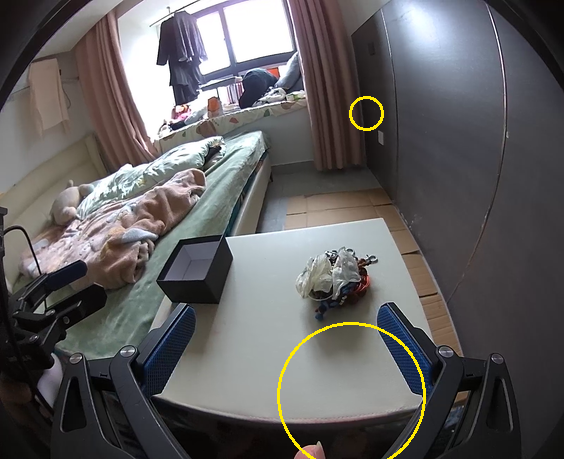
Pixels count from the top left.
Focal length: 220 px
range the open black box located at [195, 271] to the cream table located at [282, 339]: 23.5 centimeters.
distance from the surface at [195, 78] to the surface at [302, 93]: 129.7 centimeters.
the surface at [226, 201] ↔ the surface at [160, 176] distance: 42.4 centimeters.
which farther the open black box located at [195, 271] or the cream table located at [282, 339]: The open black box.
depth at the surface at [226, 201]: 75.2 centimeters.
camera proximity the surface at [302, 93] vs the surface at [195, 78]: The surface at [302, 93].
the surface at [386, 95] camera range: 92.1 centimeters.
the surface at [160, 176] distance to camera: 86.8 centimeters.
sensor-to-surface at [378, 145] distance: 129.0 centimeters.
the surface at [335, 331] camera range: 26.4 centimeters.
